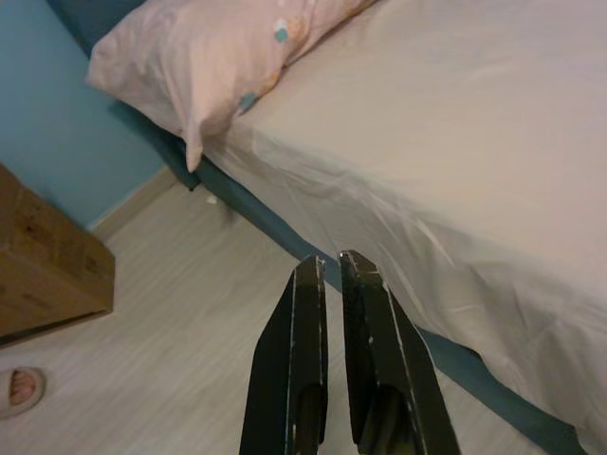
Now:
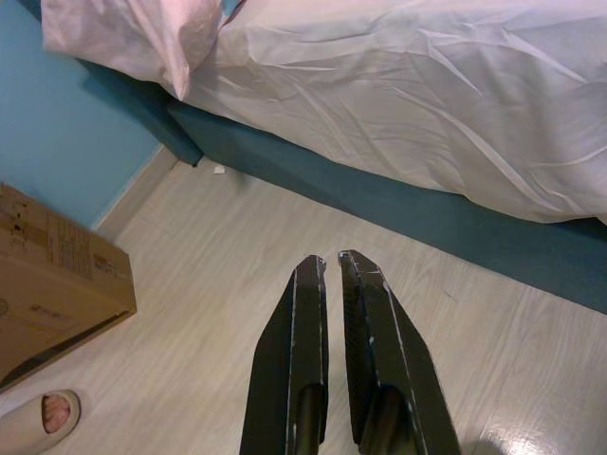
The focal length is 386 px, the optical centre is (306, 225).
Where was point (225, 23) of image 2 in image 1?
[239, 114]
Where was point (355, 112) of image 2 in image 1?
[321, 217]
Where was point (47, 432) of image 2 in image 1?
[11, 404]
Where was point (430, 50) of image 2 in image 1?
[373, 207]
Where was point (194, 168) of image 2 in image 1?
[190, 192]
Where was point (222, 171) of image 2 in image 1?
[214, 201]
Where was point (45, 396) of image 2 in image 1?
[15, 371]
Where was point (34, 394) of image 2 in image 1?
[4, 367]
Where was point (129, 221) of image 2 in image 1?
[122, 226]
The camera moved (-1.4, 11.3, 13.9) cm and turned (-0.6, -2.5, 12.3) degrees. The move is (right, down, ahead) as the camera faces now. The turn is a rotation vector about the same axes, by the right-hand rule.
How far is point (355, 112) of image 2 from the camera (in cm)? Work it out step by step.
Match in image 1: (321, 217)
Lens distortion: small
Without the rotation = (321, 217) rotated by (0.6, 2.5, -12.3) degrees = (335, 208)
Disparity in y = 208 − 112 = 96 px
Pixels from centre = 208 − 225 = -17 px
Depth = (focal length × move down − pixels from centre × move ahead) ÷ disparity = (386 × 11.3 − (-17) × 13.9) ÷ 96 = (4361.8 − (-236.3)) ÷ 96 = 4598.1 ÷ 96 = 47.9 cm
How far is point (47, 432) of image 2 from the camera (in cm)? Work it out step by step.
Match in image 1: (11, 404)
Lens distortion: small
Without the rotation = (11, 404) rotated by (0.6, 2.5, -12.3) degrees = (81, 449)
Disparity in x = 81 − 47 = 34 px
Pixels from centre = 81 − 306 = -225 px
Depth = (focal length × move right − pixels from centre × move ahead) ÷ disparity = (386 × (-1.4) − (-225) × 13.9) ÷ 34 = (-540.4 − (-3127.5)) ÷ 34 = 2587.1 ÷ 34 = 76.1 cm
